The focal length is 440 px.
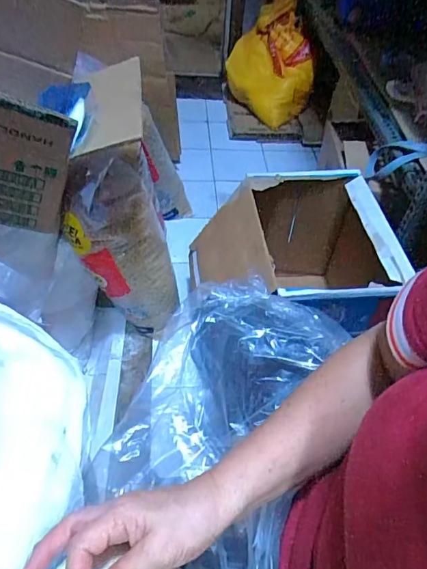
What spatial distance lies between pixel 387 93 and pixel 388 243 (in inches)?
20.24

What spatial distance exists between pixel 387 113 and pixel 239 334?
34.06 inches

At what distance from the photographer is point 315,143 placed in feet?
5.629

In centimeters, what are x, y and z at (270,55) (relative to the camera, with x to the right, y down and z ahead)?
(22.9, -90.6, 176.9)

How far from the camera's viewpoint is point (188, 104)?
6.254 ft

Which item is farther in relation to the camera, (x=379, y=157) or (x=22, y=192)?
(x=379, y=157)

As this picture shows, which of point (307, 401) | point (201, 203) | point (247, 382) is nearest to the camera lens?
point (307, 401)

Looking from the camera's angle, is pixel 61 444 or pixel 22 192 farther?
pixel 22 192

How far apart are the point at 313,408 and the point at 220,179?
1278mm

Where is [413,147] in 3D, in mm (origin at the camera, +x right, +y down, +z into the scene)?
(453, -308, 988)

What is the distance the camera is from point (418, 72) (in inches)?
42.73

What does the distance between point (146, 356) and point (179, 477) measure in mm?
568

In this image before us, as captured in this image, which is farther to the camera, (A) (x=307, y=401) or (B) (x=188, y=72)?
(B) (x=188, y=72)

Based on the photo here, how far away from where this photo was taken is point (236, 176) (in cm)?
158.8

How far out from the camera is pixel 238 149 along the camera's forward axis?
1.683 meters

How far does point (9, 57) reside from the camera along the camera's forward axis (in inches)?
29.08

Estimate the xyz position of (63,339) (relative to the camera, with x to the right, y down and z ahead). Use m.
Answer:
(-0.333, 0.123, 0.978)

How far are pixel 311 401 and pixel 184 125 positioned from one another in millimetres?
1622

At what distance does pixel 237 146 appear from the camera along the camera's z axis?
5.549ft

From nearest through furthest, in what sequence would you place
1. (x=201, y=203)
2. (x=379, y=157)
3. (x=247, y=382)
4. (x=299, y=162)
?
(x=247, y=382)
(x=379, y=157)
(x=201, y=203)
(x=299, y=162)

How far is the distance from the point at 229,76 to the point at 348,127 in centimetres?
84.6

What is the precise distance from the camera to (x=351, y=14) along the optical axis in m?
1.433

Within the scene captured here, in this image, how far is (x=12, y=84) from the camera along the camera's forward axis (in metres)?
0.770
